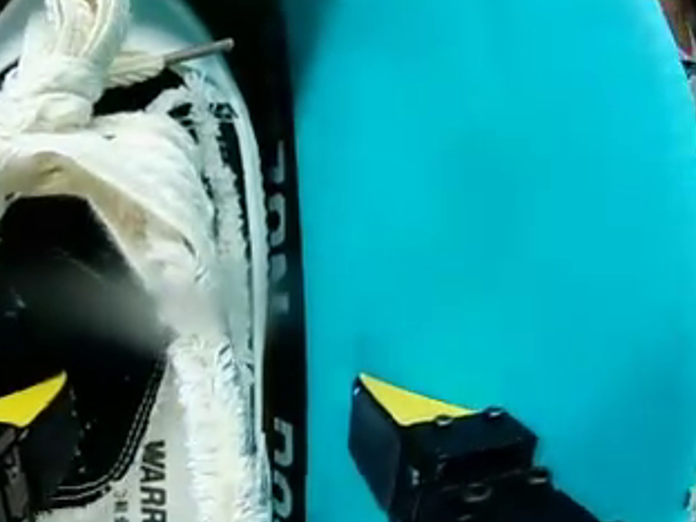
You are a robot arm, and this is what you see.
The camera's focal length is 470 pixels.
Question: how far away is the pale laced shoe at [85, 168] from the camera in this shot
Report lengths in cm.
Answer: 9.1 cm.

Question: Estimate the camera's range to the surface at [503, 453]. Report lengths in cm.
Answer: 7.8 cm.

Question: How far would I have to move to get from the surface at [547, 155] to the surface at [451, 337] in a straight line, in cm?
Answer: 4.5 cm.

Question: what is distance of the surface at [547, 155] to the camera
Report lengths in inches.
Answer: 3.0 in.

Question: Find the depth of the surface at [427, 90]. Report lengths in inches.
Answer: 4.1 in.

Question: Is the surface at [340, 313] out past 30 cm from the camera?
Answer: No.

